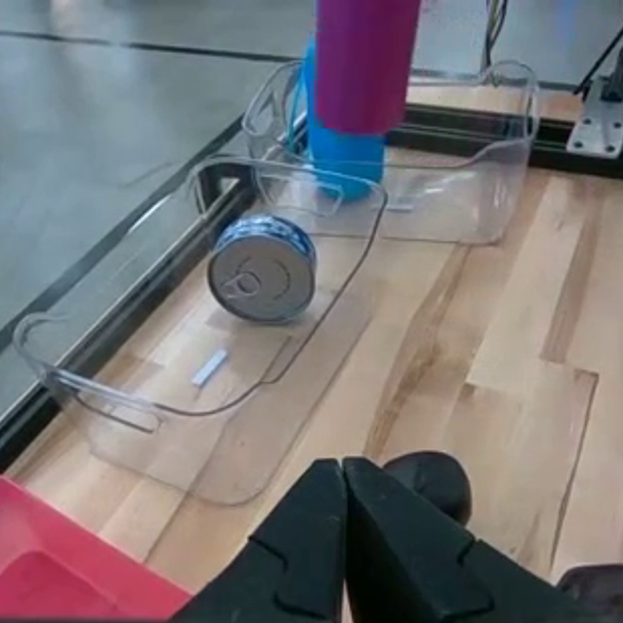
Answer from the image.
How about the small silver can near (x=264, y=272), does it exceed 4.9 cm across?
yes
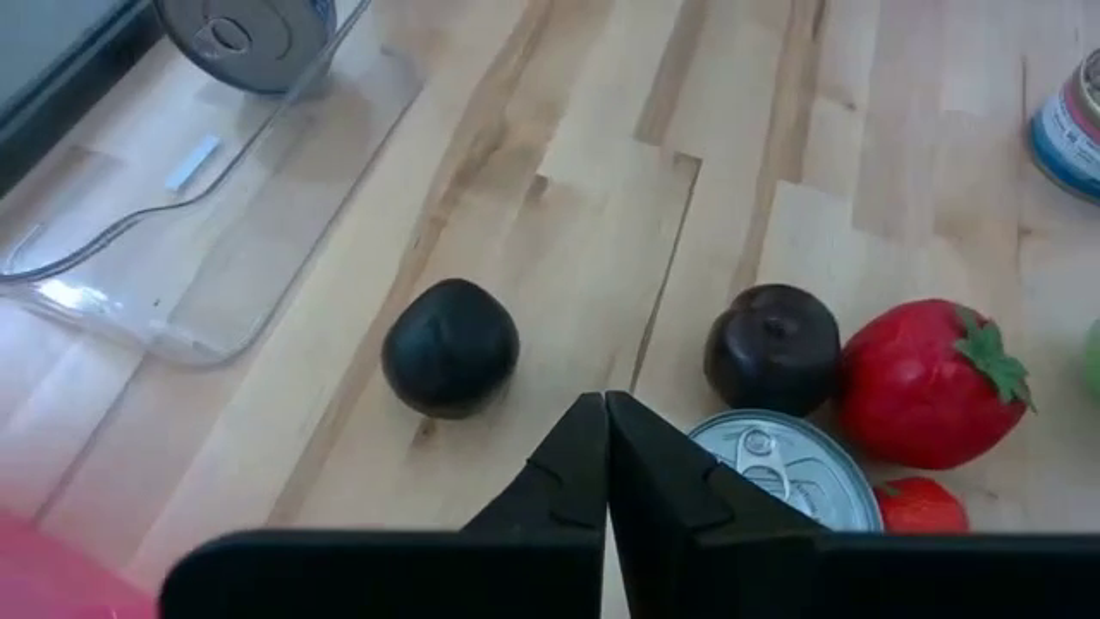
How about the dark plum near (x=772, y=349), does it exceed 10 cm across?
no
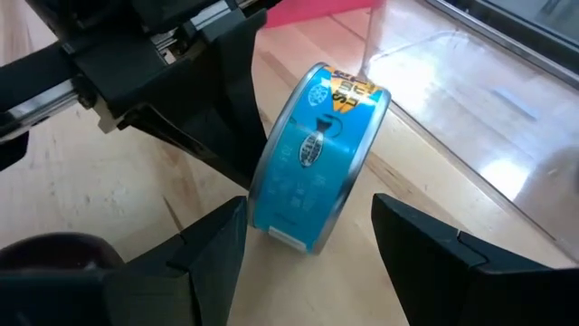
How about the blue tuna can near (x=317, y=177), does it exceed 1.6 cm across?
yes
